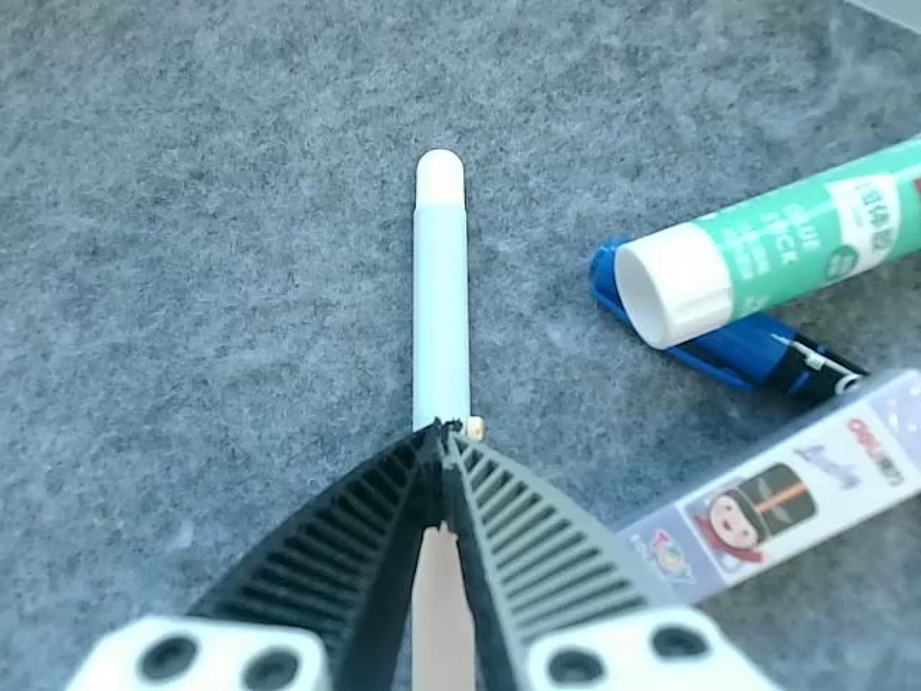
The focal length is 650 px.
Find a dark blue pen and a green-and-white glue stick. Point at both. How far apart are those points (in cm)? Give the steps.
Dark blue pen: at (756, 351), depth ≈ 12.1 cm
Green-and-white glue stick: at (695, 277), depth ≈ 10.6 cm
Difference across the image ≈ 2.1 cm
Depth difference = 12.1 − 10.6 = 1.5 cm
Distance = √(difference across the image² + depth difference²) = √(2.1² + 1.5²) = 2.6 cm
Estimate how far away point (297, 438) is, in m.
0.149
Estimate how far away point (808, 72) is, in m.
0.140
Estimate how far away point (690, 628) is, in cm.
7.1
